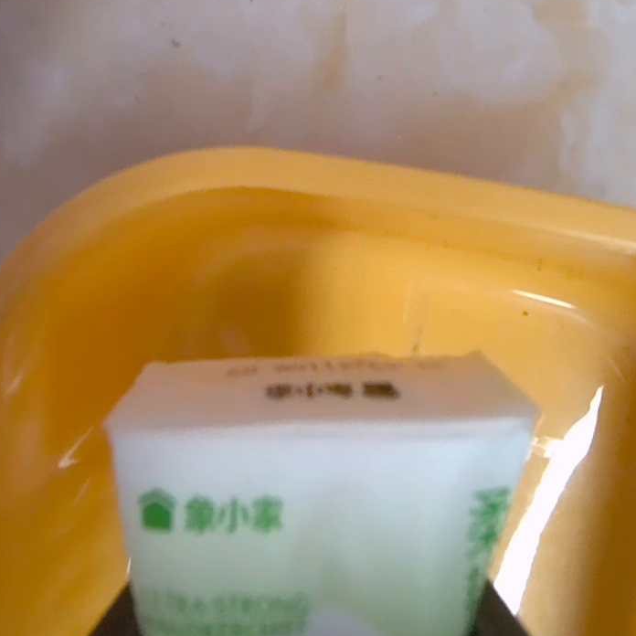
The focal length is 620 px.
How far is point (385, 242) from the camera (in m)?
0.150
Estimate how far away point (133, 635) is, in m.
0.078
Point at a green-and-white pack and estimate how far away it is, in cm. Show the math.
Location: (314, 483)
Edges: (132, 587), (485, 579)
Apparent size = √((485 − 132)² + (587 − 579)²) = 353 px
Actual size ≈ 3.8 cm
Distance from the camera = focal length × actual size ÷ apparent size = 620 × 3.8 ÷ 353 = 6.7 cm
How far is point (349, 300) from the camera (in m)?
0.153
